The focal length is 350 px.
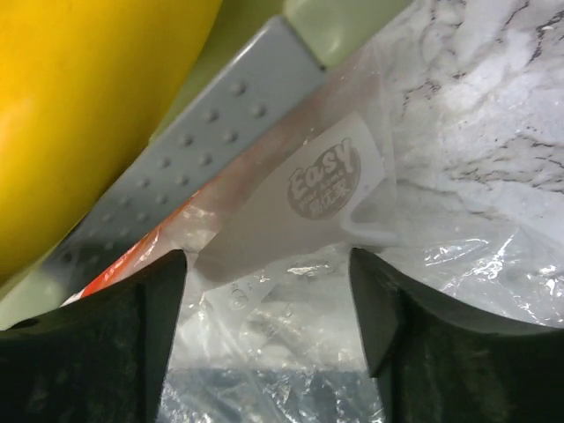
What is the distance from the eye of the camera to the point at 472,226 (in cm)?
14.0

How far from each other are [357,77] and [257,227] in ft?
0.259

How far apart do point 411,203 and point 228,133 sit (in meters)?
0.100

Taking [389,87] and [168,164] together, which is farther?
[389,87]

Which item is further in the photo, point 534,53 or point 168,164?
point 534,53

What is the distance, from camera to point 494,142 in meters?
0.122

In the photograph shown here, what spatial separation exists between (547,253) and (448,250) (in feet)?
0.122

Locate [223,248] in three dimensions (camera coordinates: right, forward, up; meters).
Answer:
(-0.030, 0.175, -0.018)

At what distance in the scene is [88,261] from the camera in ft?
0.259

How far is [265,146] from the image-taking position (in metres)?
0.143

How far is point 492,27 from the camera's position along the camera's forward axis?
0.351 ft

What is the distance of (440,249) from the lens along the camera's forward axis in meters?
0.148

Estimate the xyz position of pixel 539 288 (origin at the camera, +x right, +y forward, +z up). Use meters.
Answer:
(0.109, 0.146, -0.032)

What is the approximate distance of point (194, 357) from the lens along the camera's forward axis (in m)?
0.225

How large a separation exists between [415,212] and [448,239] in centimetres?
1.9

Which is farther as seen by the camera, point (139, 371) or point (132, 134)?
point (139, 371)

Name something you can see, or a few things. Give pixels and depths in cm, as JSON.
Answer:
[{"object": "banana", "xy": [79, 115], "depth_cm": 5.5}, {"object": "white label", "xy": [300, 203], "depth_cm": 15.2}]

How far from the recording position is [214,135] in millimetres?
62
